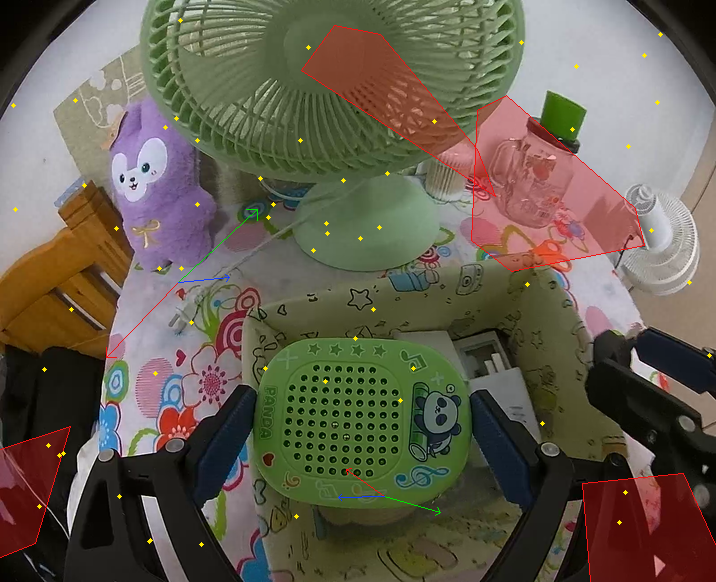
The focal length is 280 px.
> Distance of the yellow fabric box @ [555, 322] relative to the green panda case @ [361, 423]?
14 cm
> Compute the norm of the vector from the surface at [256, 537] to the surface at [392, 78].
30 cm
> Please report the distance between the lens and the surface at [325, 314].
15 cm
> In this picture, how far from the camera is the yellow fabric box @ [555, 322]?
15 cm
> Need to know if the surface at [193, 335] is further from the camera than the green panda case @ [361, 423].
yes
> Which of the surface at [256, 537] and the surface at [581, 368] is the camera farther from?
the surface at [256, 537]
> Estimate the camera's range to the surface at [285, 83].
9 cm
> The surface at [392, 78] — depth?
9 cm
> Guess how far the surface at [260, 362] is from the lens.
13 cm
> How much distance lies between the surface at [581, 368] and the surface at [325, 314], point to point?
16 cm
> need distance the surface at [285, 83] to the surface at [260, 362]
14 cm
